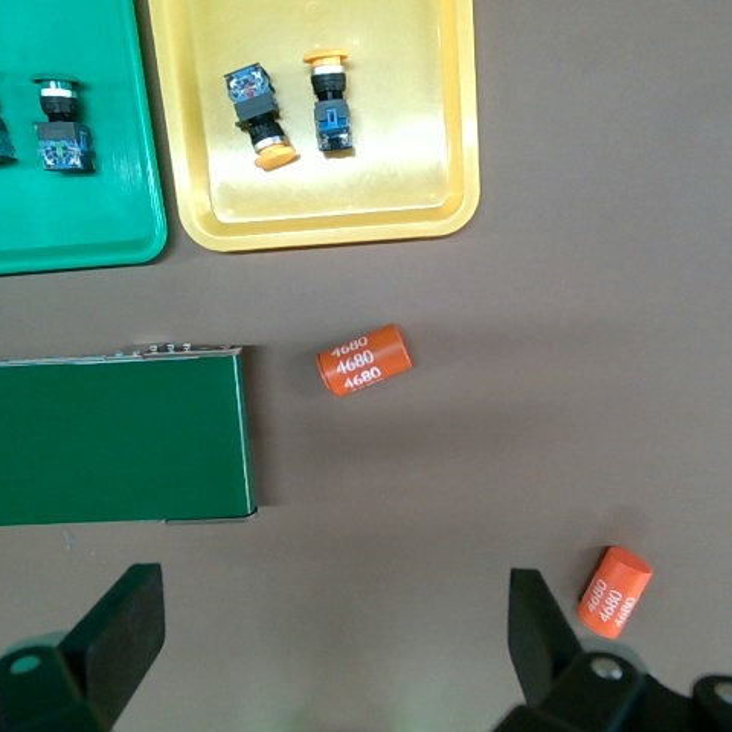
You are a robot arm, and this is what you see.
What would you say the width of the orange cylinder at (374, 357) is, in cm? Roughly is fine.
4 centimetres.
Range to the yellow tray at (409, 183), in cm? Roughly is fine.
54 centimetres.
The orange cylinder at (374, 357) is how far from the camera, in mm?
537 millimetres.
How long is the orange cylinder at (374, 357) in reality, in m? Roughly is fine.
0.08 metres.
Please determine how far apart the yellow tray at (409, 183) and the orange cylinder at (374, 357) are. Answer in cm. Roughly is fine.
16 centimetres.
